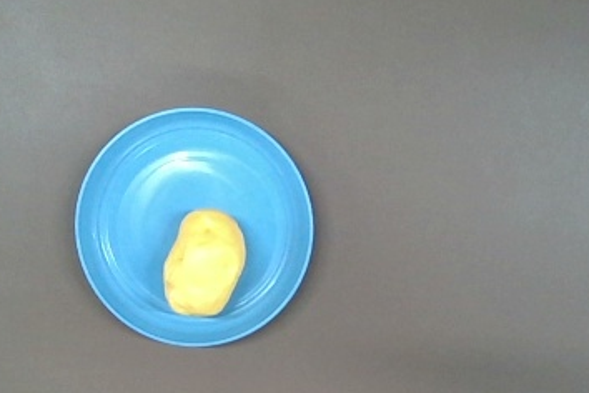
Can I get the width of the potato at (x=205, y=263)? 0.059 m.
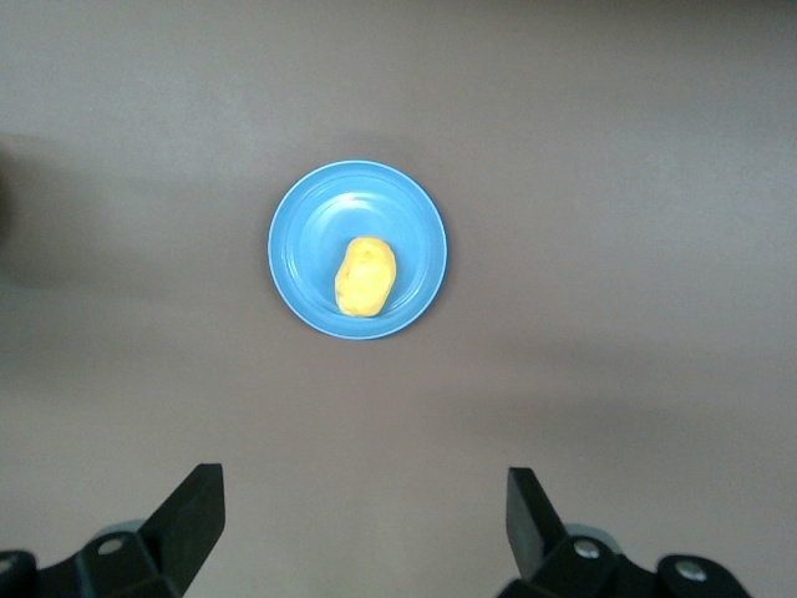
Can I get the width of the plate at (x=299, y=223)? 0.199 m.
